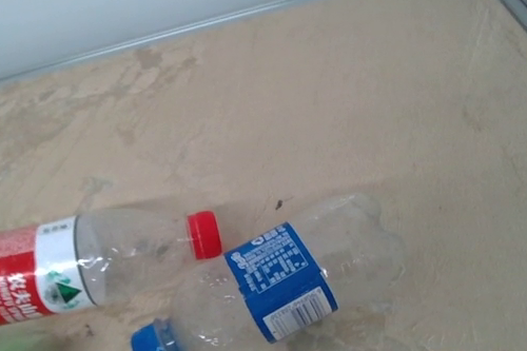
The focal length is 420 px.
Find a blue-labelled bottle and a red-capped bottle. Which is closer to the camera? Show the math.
Blue-labelled bottle: at (290, 283), depth: about 21.2 cm
Red-capped bottle: at (79, 267), depth: about 25.0 cm
Comparison: 21.2 < 25.0
Closer: blue-labelled bottle
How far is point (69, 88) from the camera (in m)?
0.46
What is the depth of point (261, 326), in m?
0.21
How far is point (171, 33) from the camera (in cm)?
47.9
